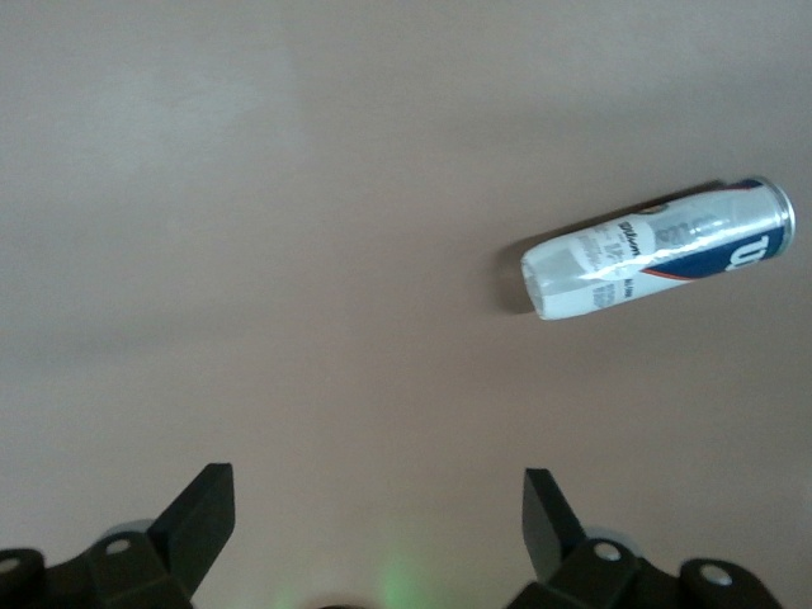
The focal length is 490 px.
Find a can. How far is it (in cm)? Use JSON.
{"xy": [731, 227], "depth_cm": 40.6}
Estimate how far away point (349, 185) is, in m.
0.449
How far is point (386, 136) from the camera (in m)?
0.435
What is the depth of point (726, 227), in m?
0.406
